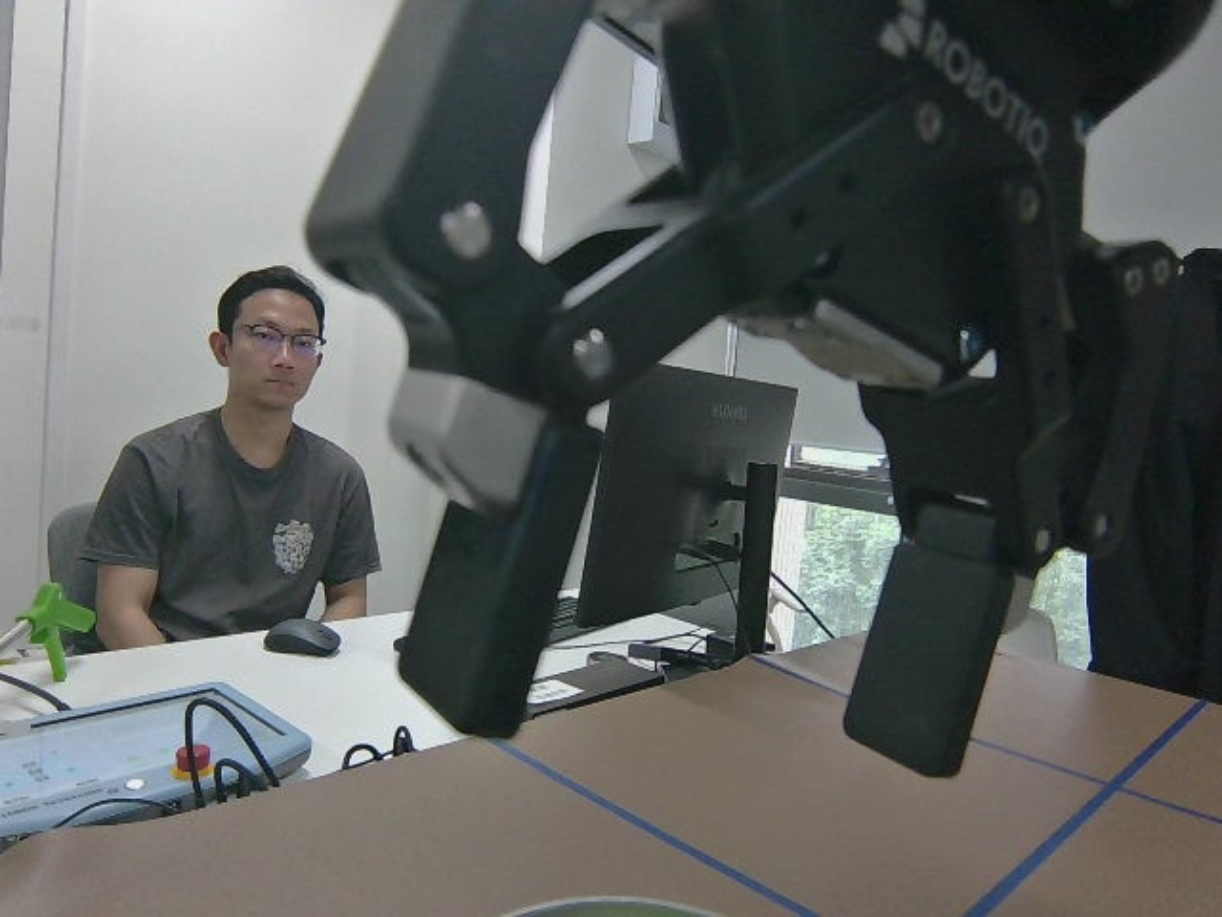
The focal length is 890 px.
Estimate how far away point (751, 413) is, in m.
1.263
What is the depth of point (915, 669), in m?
0.168
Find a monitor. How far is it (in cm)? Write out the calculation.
Location: (690, 434)
Opposite edges: (670, 607), (705, 373)
Size in the image = √((705 − 670)² + (607 − 373)²) = 237 px
Actual size ≈ 30.8 cm
Distance = focal length × actual size ÷ size in the image = 890 × 30.8 ÷ 237 = 115.7 cm
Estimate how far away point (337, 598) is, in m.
1.713
